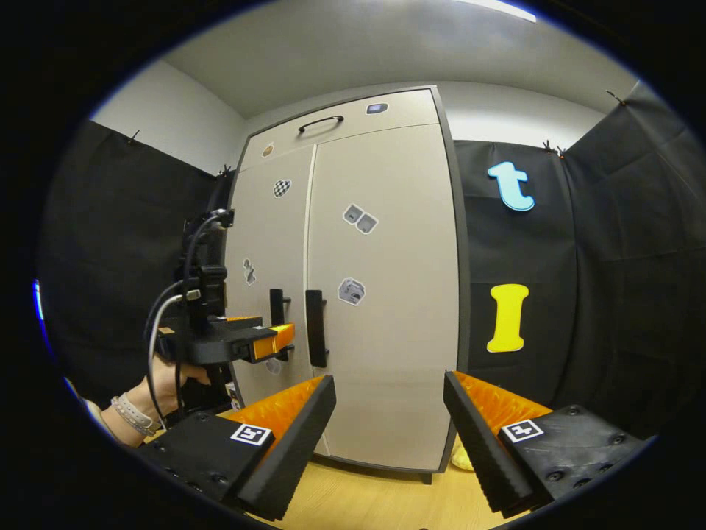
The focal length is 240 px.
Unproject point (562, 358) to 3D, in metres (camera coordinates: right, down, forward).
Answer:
(0.904, 0.470, 0.632)

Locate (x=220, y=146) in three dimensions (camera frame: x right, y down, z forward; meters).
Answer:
(-1.143, -1.110, 1.473)

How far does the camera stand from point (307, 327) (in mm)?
361

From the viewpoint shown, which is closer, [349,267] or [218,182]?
[349,267]

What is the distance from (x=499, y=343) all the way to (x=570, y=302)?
1.290ft

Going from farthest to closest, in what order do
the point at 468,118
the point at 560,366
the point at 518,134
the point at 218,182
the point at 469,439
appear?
1. the point at 218,182
2. the point at 468,118
3. the point at 518,134
4. the point at 560,366
5. the point at 469,439

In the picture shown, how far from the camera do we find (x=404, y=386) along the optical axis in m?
0.31

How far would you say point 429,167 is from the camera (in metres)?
0.33

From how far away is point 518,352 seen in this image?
2.362 ft

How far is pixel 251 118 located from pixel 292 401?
2.56 meters

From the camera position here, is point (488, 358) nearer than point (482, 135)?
Yes

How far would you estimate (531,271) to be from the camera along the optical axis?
74.3cm

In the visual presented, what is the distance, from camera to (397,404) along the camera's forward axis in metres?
0.32

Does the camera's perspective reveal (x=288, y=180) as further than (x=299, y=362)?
Yes

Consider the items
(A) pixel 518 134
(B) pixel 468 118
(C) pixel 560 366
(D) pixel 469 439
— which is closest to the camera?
(D) pixel 469 439

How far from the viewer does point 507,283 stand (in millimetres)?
775

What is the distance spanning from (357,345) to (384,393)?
104 mm

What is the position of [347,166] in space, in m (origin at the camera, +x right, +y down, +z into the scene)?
(-0.015, -0.205, 0.397)

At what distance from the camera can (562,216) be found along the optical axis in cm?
70.3

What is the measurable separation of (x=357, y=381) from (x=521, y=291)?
788 mm

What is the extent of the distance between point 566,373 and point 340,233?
1.15 m

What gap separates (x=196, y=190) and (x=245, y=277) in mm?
1302

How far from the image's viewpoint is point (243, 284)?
47.2cm
